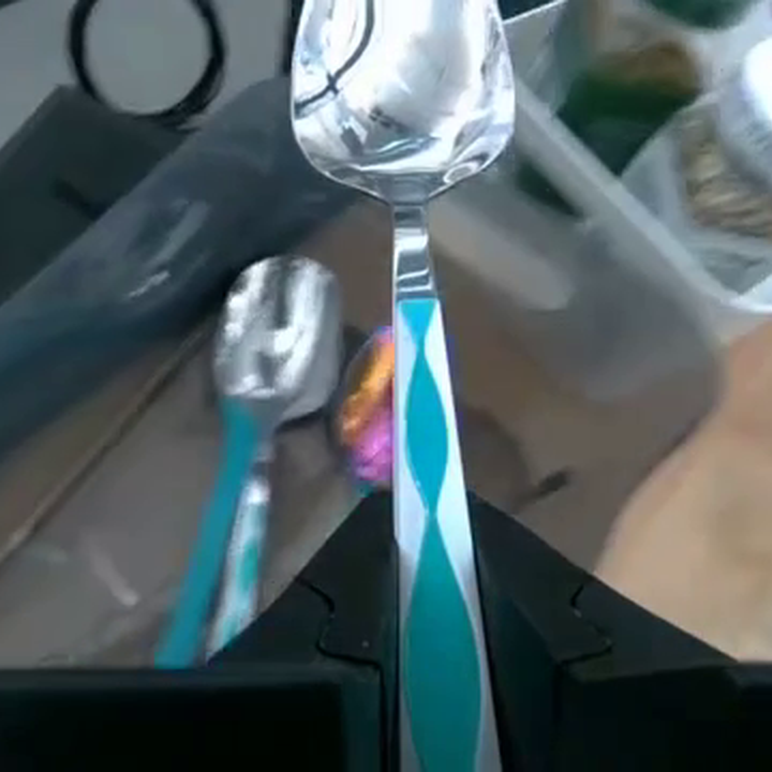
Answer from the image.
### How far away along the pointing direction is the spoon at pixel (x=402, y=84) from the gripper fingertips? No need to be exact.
Approx. 4 cm

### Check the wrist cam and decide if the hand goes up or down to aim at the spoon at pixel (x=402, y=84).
Up

